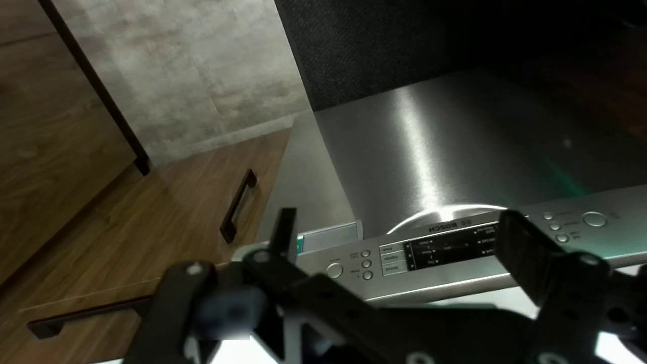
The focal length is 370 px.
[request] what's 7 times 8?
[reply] it's 56
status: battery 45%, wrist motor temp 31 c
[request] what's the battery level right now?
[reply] 45%
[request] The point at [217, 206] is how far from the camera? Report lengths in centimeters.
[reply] 79.0
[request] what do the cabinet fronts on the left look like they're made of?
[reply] they look like wood or a wood-look laminate.
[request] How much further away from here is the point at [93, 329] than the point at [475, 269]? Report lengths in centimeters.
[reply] 15.9
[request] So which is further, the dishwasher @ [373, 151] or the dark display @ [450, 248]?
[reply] dishwasher
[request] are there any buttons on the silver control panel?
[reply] yes, there are several round buttons on it.
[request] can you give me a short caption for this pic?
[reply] a robot gripper hovers by a silver appliance's control panel next to wood-look cabinets.
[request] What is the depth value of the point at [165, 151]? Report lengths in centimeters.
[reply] 125.3
